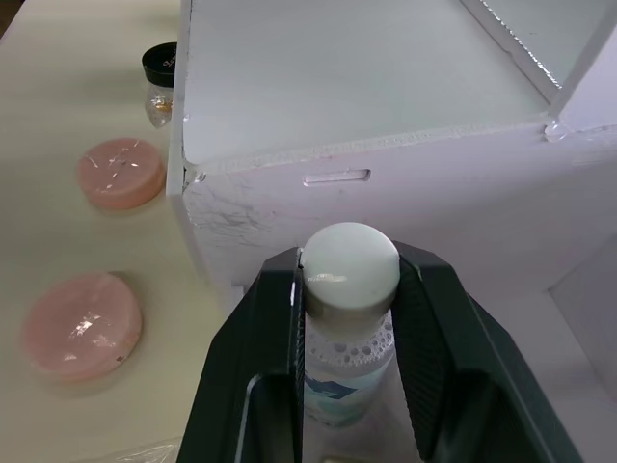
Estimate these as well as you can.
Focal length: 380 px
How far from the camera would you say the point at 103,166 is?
25.0 centimetres from the camera.
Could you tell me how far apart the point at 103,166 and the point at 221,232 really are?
17.7 centimetres or so.
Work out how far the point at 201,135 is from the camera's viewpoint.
About 11.3 centimetres from the camera.
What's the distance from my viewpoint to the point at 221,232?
It's 11.7 centimetres away.
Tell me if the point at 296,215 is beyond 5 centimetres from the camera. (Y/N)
Y
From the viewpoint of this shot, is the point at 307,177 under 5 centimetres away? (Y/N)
N
